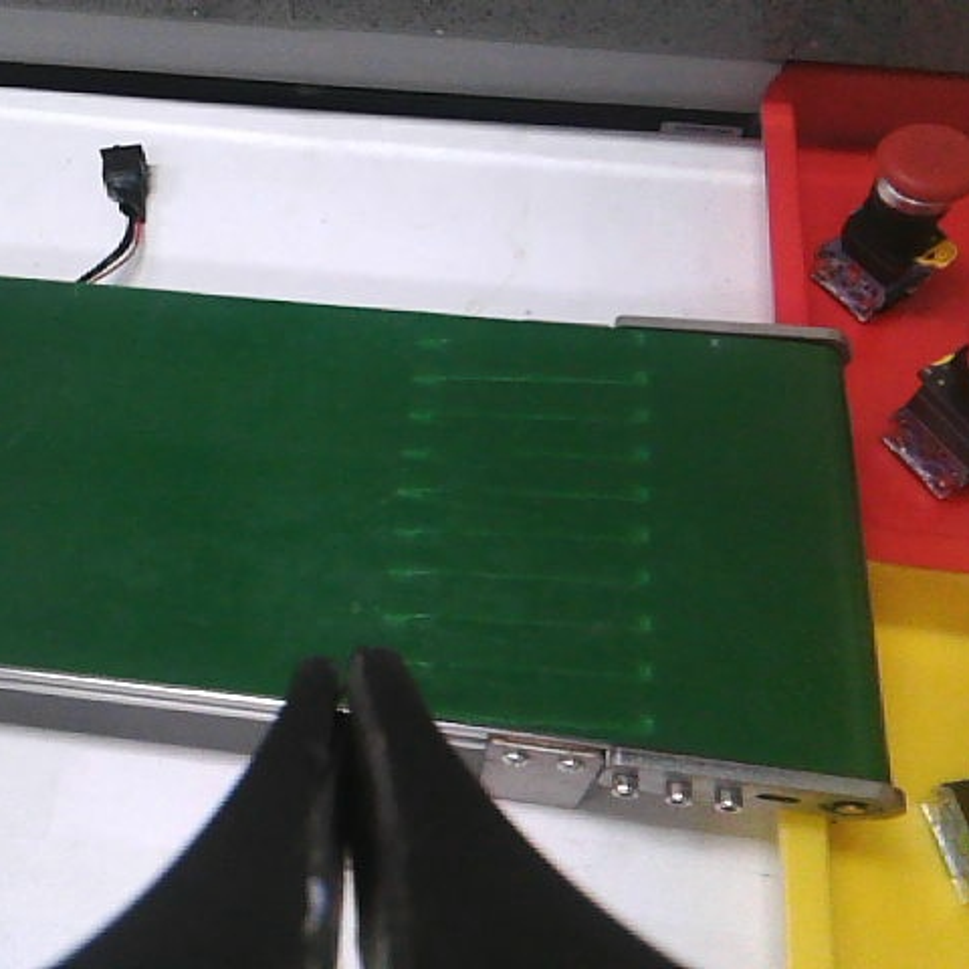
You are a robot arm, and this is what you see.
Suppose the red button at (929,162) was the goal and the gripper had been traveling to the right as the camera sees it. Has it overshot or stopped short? Stopped short
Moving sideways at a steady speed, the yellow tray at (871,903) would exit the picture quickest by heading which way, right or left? Right
